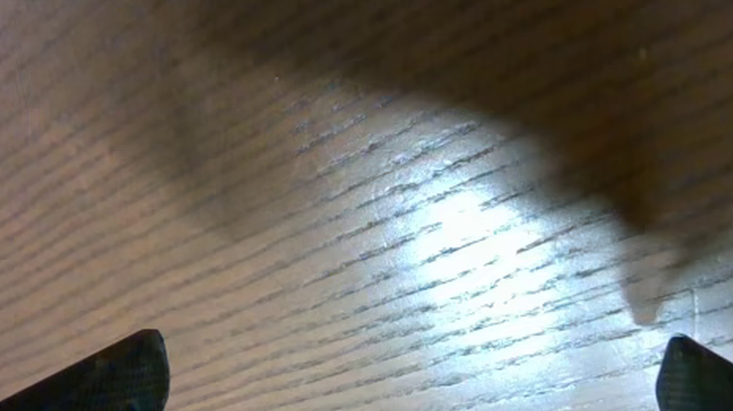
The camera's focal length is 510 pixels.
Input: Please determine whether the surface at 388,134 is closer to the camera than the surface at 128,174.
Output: Yes.
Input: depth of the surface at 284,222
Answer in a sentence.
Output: It's about 0.111 m away.
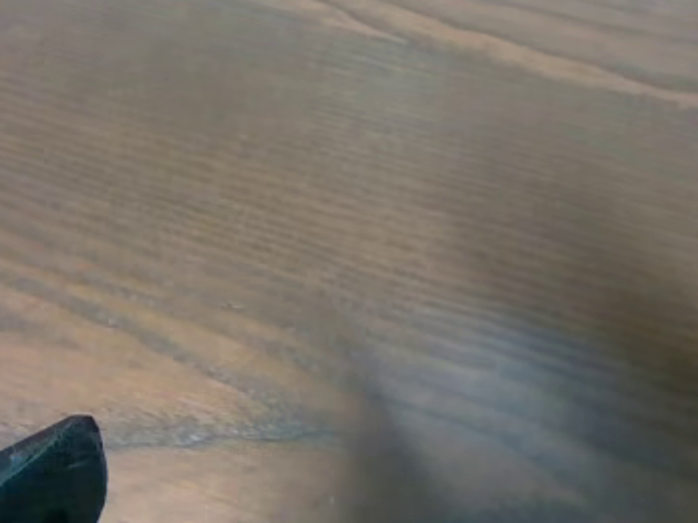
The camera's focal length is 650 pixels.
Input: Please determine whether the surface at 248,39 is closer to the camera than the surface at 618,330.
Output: No.
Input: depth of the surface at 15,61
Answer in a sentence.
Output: It's about 0.287 m away.
